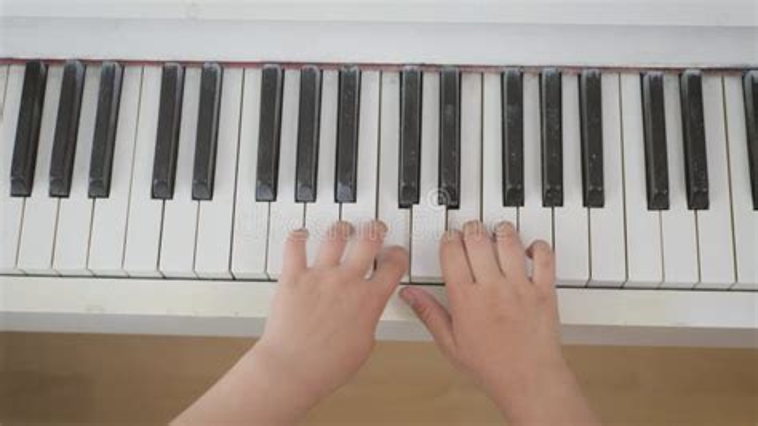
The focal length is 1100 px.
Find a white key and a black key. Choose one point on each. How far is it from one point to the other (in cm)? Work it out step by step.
White key: at (638, 194), depth ≈ 74.4 cm
Black key: at (410, 136), depth ≈ 74.4 cm
Offset in the image plane ≈ 15.9 cm
Depth offset = 74.4 − 74.4 = 0.0 cm
Distance = √(offset in the image plane² + depth offset²) = √(15.9² + 0.0²) = 15.9 cm
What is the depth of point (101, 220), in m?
0.744
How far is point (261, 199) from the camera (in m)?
0.740
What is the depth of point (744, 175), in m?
0.744
